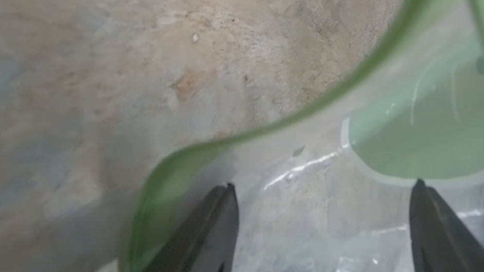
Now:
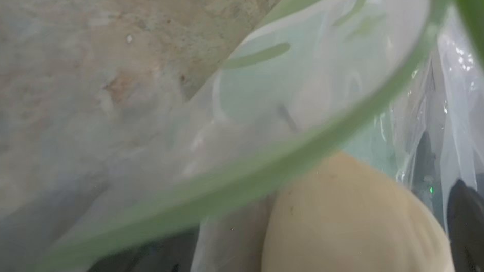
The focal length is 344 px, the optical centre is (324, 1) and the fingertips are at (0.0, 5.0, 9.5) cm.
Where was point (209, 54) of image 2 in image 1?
[273, 53]
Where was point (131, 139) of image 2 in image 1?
[195, 137]
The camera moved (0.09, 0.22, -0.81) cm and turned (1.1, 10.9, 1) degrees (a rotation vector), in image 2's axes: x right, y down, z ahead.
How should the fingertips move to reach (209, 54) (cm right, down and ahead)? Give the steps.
In image 1: (273, 53)
Lens distortion: small, but non-square pixels can throw off triangulation
Depth ≈ 11.6 cm
Right of the camera = (x - centre x) × depth / focal length = (209 - 324) × 11.6 / 344 = -3.9 cm
Down from the camera = (y - centre y) × depth / focal length = (54 - 1) × 11.6 / 344 = 1.8 cm
Offset = (right, down, depth) - fingertips = (-3.9, 1.8, 11.6) - (0.0, 5.0, 9.5) = (-3.9, -3.2, 2.1) cm
Would closing now pinch that exact spot? no
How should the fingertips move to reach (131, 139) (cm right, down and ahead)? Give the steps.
In image 1: (195, 137)
Lens distortion: small
With the camera's turn undone = (195, 137) rotated by (-1.1, -10.9, -1) degrees = (115, 162)
Shift in y = 162 - 139 = 23 px
Pixels from centre = 162 - 1 = 161 px
Depth = (focal length × move down - pixels from centre × move ahead) / shift = (344 × 0.22 - 161 × (-0.81)) / 23 = (75.68 - (-130.41)) / 23 = 206.09 / 23 = 9.0 cm
Right of the camera ≈ -5.0 cm
Down from the camera ≈ 3.4 cm
Offset = (right, down, depth) - fingertips = (-5.0, 3.4, 9.0) - (0.0, 5.0, 9.5) = (-5.0, -1.6, -0.5) cm
Would closing now pinch that exact spot? no
